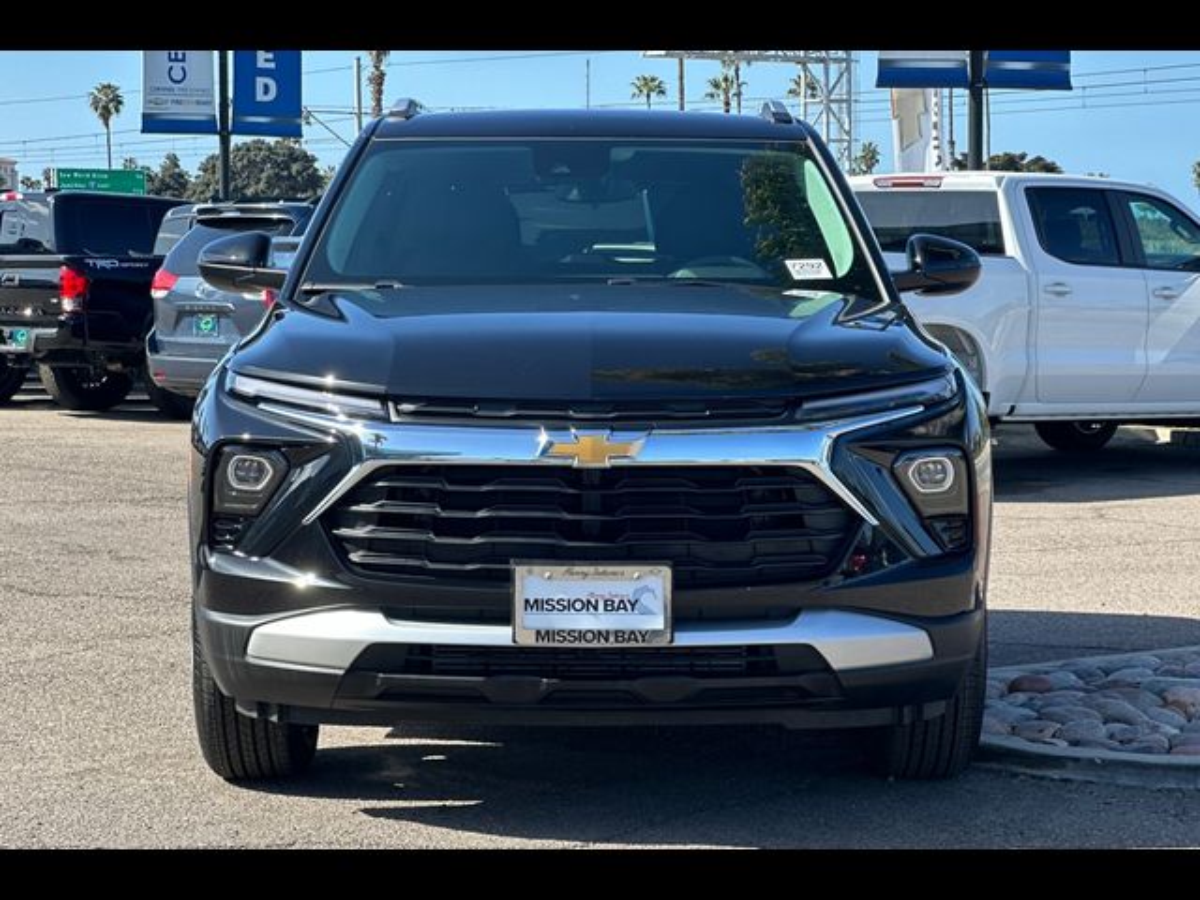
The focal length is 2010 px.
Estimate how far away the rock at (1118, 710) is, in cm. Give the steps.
Edge pixels: (1092, 709), (1146, 715)
True size ≈ 16.9 cm
Size in pixels = √((1146 - 1092)² + (715 - 709)²) = 54 px
Depth = focal length × true size / size in pixels = 2010 × 16.9 / 54 = 629.1 cm
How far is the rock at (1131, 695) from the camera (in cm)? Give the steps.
Edge pixels: (1099, 690), (1164, 705)
True size ≈ 21.7 cm
Size in pixels = √((1164 - 1099)² + (705 - 690)²) = 67 px
Depth = focal length × true size / size in pixels = 2010 × 21.7 / 67 = 651.0 cm
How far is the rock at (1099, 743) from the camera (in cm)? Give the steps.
Edge pixels: (1077, 741), (1116, 746)
True size ≈ 11.8 cm
Size in pixels = √((1116 - 1077)² + (746 - 741)²) = 39 px
Depth = focal length × true size / size in pixels = 2010 × 11.8 / 39 = 608.2 cm
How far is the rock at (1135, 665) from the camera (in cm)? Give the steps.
Edge pixels: (1099, 669), (1164, 662)
True size ≈ 22.6 cm
Size in pixels = √((1164 - 1099)² + (669 - 662)²) = 65 px
Depth = focal length × true size / size in pixels = 2010 × 22.6 / 65 = 698.9 cm
